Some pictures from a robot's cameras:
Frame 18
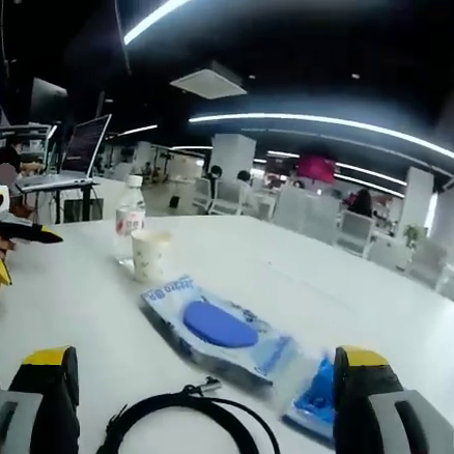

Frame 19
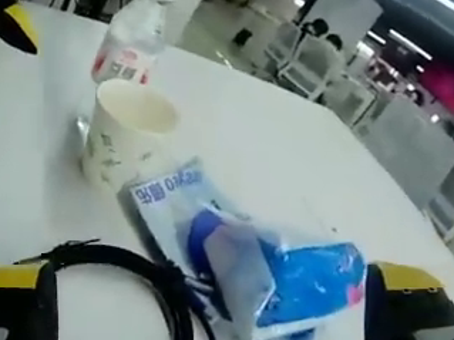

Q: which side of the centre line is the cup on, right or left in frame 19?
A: left
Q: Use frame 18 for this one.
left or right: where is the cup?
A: left
